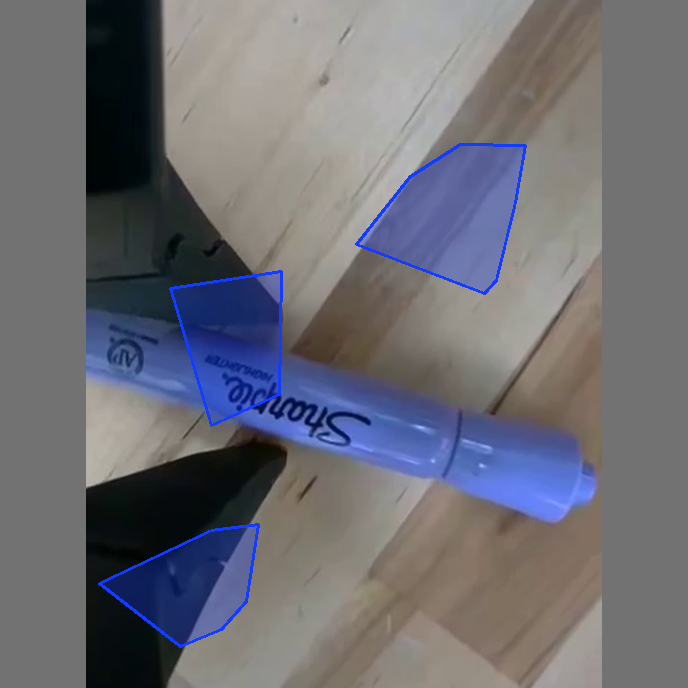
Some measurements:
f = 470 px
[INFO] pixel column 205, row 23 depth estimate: 8.0 cm
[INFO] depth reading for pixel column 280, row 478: 8.1 cm
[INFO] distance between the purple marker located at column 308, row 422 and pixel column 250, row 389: 1.1 cm
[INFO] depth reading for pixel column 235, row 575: 8.2 cm
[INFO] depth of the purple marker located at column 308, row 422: 7.5 cm
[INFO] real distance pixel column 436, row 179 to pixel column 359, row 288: 2.1 cm
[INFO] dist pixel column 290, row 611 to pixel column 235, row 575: 1.1 cm
